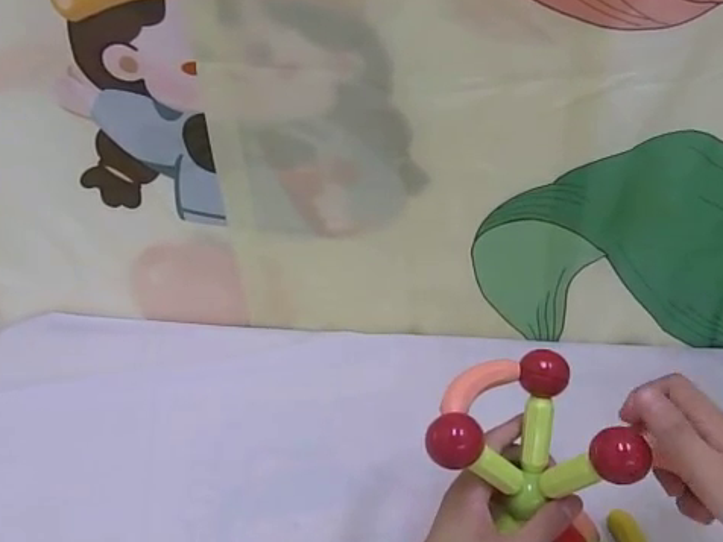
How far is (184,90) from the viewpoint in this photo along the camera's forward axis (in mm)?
539

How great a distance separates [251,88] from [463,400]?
0.285 m

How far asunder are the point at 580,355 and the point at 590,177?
0.209 meters

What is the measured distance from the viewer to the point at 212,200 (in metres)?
0.615

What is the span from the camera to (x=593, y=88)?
0.486 meters

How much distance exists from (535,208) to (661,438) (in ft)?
0.765

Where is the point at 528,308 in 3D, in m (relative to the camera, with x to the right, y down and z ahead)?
(0.155, 0.038, 0.654)

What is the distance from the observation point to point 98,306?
0.744 meters

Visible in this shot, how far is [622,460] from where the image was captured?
0.397 m

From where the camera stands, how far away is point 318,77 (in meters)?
0.501

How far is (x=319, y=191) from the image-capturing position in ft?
1.913

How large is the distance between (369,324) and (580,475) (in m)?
0.305

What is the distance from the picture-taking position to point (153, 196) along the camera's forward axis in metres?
0.628

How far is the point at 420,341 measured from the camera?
70.9 cm

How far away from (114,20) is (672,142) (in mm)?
418

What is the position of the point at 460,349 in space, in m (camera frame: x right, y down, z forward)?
(0.098, 0.084, 0.702)

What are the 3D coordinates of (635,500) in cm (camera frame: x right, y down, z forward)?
(20.5, 18.9, 53.4)

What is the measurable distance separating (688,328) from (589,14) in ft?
1.180
